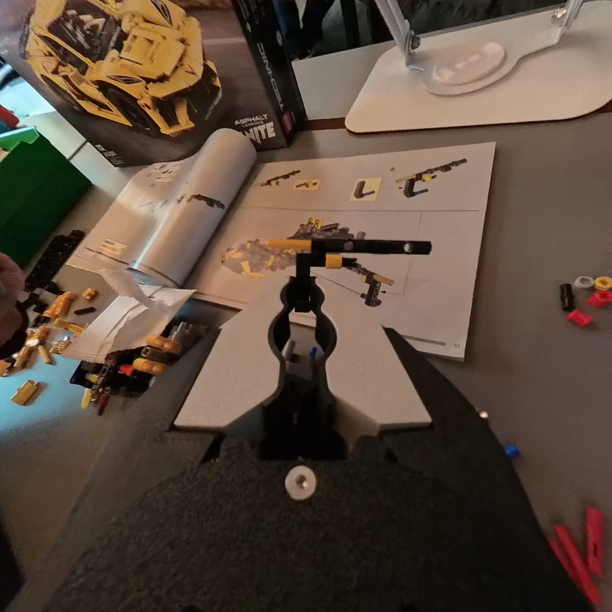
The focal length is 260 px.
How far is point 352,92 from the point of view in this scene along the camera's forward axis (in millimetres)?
328

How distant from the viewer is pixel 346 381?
75 mm

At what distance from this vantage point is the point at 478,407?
0.146 metres

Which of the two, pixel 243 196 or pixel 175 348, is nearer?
pixel 175 348

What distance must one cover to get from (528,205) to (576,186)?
0.031 m

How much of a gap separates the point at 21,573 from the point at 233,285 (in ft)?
0.887

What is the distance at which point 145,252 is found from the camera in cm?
25.0

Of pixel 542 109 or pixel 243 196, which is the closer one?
pixel 542 109

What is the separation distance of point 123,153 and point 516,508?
0.605 m

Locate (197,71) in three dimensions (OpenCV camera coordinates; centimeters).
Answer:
(-11.7, -25.3, 27.7)

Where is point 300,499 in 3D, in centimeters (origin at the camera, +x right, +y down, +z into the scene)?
(-0.1, 3.6, 4.8)

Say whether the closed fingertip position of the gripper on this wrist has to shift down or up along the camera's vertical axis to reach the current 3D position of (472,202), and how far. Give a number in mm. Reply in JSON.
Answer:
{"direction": "up", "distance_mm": 66}

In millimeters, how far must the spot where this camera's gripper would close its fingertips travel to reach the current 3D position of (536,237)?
162

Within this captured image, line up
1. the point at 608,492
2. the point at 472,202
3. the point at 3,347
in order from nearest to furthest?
the point at 608,492 → the point at 472,202 → the point at 3,347

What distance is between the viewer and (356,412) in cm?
6.6

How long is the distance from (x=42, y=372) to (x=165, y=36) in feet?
1.263

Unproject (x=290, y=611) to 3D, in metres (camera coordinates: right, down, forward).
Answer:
(-0.002, 0.043, 0.036)

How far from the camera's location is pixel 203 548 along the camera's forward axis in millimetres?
42

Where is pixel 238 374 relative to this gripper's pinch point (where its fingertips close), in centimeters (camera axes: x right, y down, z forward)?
(-1.9, 3.6, -7.5)

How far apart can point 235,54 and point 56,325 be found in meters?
0.354

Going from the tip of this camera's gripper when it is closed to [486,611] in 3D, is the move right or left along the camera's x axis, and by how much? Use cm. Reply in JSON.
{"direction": "right", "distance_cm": 2.6}

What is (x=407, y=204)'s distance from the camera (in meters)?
0.221

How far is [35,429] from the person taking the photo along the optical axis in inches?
10.17

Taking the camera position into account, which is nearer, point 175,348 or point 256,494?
point 256,494

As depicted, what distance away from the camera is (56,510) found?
209mm

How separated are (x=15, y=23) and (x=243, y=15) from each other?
0.975 ft

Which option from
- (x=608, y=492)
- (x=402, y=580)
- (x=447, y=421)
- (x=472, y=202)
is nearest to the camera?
(x=402, y=580)
